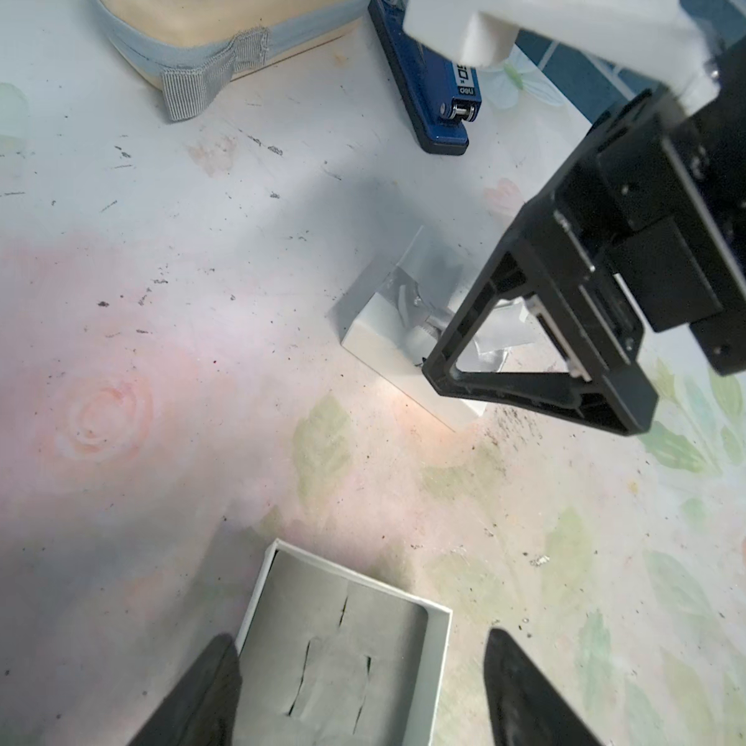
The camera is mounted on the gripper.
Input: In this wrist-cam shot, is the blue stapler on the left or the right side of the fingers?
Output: right
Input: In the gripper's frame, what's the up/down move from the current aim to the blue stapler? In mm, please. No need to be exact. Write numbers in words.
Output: one hundred thirty-four millimetres up
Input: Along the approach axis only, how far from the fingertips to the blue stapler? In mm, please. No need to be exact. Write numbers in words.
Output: two hundred fifty-seven millimetres
